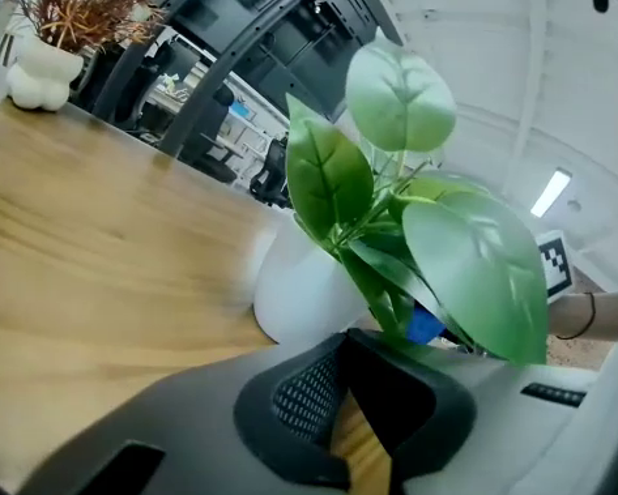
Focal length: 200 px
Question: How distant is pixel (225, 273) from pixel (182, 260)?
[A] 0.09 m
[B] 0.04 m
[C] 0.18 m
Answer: [B]

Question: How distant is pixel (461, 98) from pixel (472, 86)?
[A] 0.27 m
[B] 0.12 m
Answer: [A]

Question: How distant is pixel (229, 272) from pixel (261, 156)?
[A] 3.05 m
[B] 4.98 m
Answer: [A]

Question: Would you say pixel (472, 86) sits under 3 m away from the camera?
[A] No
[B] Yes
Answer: [B]

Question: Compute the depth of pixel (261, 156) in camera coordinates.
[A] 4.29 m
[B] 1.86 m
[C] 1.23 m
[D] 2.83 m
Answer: [D]

